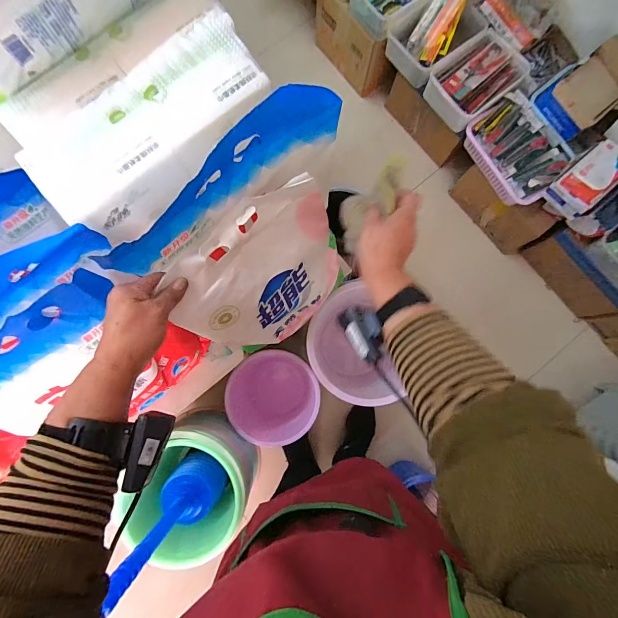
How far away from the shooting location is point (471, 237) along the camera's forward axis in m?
1.296

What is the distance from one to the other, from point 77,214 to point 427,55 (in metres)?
1.106

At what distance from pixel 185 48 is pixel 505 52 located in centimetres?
105.9

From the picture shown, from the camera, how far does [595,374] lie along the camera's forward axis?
1.246 metres

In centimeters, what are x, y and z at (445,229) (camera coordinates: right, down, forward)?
(53.5, -31.2, 134.8)

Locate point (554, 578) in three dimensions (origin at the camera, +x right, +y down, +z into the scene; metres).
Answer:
(0.137, 0.150, 0.192)

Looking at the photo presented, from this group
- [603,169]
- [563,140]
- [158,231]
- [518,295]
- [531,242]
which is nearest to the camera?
[158,231]

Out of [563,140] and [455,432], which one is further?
[563,140]

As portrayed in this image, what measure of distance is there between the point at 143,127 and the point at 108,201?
101 mm

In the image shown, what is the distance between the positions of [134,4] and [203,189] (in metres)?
0.276

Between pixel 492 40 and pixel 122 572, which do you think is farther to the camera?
pixel 492 40

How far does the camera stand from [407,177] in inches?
51.36

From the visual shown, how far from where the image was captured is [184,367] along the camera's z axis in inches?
26.58

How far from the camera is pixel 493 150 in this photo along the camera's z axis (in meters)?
1.024

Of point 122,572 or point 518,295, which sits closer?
point 122,572

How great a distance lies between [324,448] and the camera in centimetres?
114.1

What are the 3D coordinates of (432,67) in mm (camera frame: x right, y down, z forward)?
(363, -709, 1014)

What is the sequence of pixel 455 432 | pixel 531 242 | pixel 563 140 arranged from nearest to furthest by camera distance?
pixel 455 432 < pixel 563 140 < pixel 531 242

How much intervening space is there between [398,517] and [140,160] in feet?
1.744

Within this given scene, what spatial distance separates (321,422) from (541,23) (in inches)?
55.03

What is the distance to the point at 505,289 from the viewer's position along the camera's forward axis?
1324 mm

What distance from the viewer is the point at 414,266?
4.916 feet

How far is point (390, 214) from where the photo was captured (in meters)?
0.433
